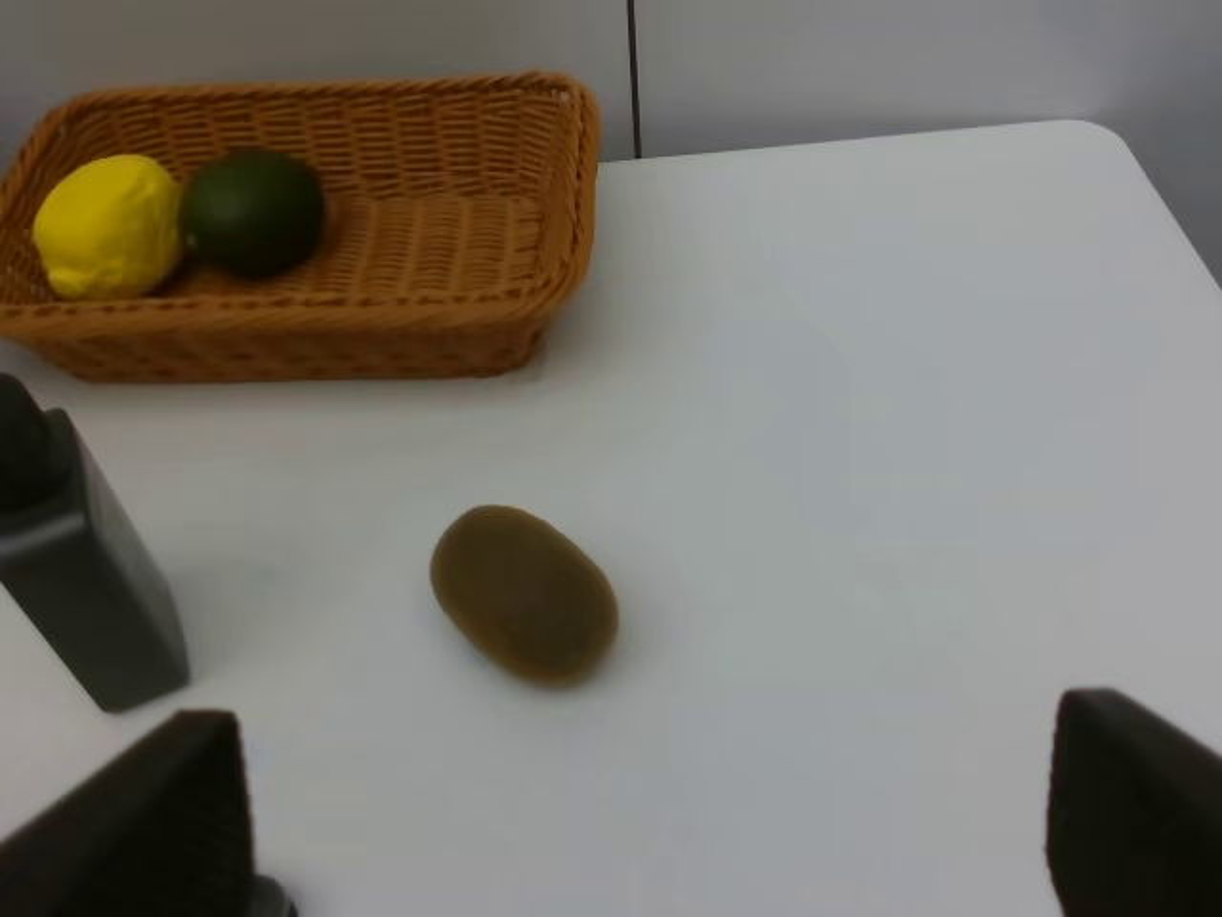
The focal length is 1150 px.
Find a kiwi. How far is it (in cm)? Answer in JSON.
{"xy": [524, 593], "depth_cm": 42.5}
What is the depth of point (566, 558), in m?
0.433
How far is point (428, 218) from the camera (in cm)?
65.9
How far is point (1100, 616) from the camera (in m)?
0.447
